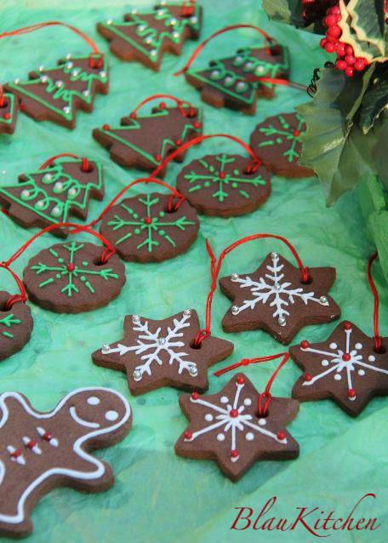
**Question:** What's the range from the camera to the white icing snowflake at pixel (231, 421), in inches? Number only.
**Answer:** 24.8

**Question:** What's the range from the camera to the green leaf at pixel (333, 139), in inches? Number only.
**Answer:** 25.8

**Question:** What's the range from the camera to the chocolate brown cookie at pixel (163, 353), in inches? Number only.
**Answer:** 26.0

**Question:** What's the range from the camera to the point at (157, 432), in inches? Number only.
**Answer:** 24.9

